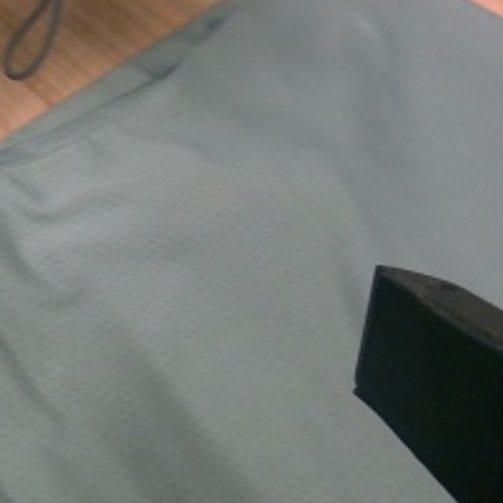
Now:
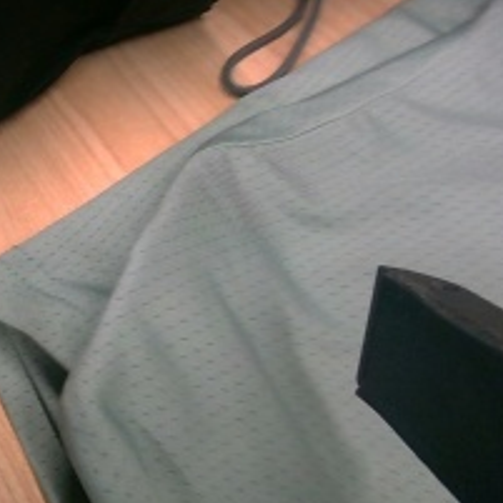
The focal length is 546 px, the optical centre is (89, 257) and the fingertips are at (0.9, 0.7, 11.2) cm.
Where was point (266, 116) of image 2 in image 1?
[17, 146]
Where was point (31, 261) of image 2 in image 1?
out of view
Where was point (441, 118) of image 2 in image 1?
[142, 140]
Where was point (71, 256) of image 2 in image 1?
out of view
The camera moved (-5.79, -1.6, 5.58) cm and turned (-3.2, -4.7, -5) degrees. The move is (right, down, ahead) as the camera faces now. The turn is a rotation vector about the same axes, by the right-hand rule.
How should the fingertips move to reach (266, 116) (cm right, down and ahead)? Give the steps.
In image 1: (17, 146)
Lens distortion: small
Without the rotation = (17, 146) rotated by (3.2, 4.7, 5) degrees = (73, 111)
Disparity in x = 73 - 266 = -193 px
Pixels from centre = 73 - 89 = -16 px
Depth = (focal length · move right - pixels from centre · move ahead) / disparity = (546 · (-5.79) - (-16) · 5.58) / (-193) = (-3161.34 - (-89.28)) / (-193) = -3072.06 / (-193) = 15.9 cm
Right of the camera = (x - centre x) · depth / focal length = (266 - 89) · 15.9 / 546 = 5.2 cm
Down from the camera = (y - centre y) · depth / focal length = (116 - 257) · 15.9 / 546 = -4.1 cm
From the fingertips = (right, down, depth) - fingertips = (5.2, -4.1, 15.9) - (0.9, 0.7, 11.2) = (4.3, -4.8, 4.7) cm
Would the fingertips close on that exact spot? no
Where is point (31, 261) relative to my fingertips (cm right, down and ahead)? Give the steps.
In image 1: out of view, so can't triangulate
Depth ≈ 14.2 cm
Right of the camera = (x - centre x) · depth / focal length = (31 - 89) · 14.2 / 546 = -1.5 cm
Down from the camera = (y - centre y) · depth / focal length = (261 - 257) · 14.2 / 546 = 0.1 cm
From the fingertips = (right, down, depth) - fingertips = (-1.5, 0.1, 14.2) - (0.9, 0.7, 11.2) = (-2.4, -0.6, 3.0) cm
Would the fingertips close on that exact spot? no
